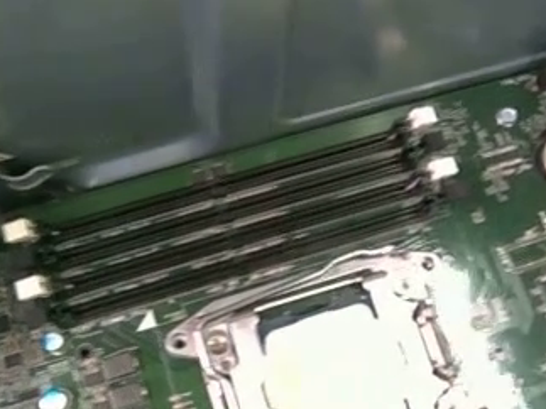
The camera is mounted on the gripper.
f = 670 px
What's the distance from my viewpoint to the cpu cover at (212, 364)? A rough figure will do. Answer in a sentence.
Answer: In camera coordinates, the cpu cover at (212, 364) has a depth of 225 millimetres.
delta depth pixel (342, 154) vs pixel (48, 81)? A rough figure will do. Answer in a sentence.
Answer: The difference in camera distance, pixel (342, 154) minus pixel (48, 81), is 71 millimetres.
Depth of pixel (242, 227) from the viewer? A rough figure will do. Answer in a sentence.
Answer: The distance between the camera and pixel (242, 227) comes out to 243 millimetres.
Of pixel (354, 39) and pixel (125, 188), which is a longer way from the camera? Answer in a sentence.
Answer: Between pixel (354, 39) and pixel (125, 188), the object deeper in the scene is pixel (125, 188).
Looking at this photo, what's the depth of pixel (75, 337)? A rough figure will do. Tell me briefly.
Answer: Pixel (75, 337) appears at a camera distance of 230 millimetres.
